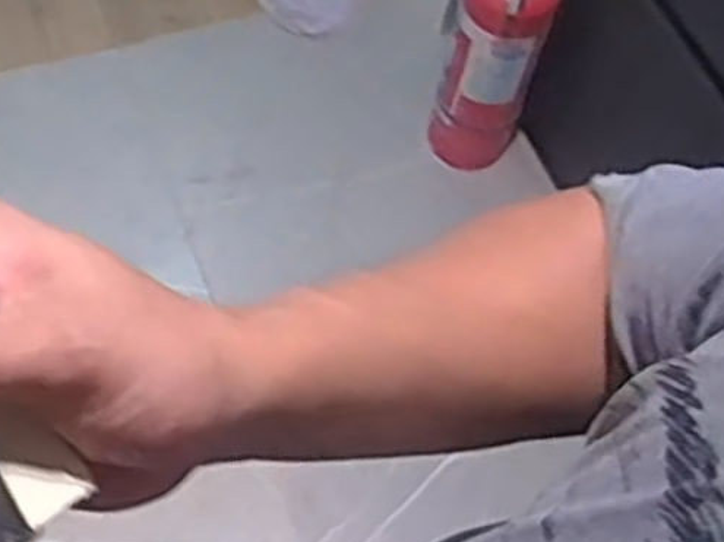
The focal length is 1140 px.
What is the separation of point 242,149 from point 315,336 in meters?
1.64

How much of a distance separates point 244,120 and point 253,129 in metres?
0.02

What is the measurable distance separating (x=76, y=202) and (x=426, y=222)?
0.61 meters

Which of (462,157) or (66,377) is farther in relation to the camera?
(462,157)

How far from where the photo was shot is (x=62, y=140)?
76.11 inches

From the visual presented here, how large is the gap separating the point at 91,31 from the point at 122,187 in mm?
452

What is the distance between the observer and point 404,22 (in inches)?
84.63

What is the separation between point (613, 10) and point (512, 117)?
341 mm

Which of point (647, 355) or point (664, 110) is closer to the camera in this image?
point (647, 355)

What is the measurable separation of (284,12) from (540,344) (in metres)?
1.84

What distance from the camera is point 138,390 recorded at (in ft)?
0.98

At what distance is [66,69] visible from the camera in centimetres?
198.5

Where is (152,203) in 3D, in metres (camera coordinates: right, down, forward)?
(-0.358, -0.116, 1.926)

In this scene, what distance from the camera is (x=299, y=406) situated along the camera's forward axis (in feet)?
1.18

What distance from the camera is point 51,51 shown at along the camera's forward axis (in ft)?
7.25

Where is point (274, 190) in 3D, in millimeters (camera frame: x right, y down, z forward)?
(-153, -141, 1961)

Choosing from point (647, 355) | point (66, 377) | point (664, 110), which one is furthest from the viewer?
point (664, 110)

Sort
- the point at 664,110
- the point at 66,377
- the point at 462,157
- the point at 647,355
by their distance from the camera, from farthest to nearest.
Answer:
the point at 462,157 > the point at 664,110 > the point at 647,355 > the point at 66,377

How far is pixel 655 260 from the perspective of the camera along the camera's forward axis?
1.386 ft

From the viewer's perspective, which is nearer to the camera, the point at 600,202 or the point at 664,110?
the point at 600,202

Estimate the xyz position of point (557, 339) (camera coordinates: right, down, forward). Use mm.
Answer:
(73, 25, 438)

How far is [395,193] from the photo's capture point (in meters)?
1.98

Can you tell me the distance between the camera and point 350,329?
370 millimetres
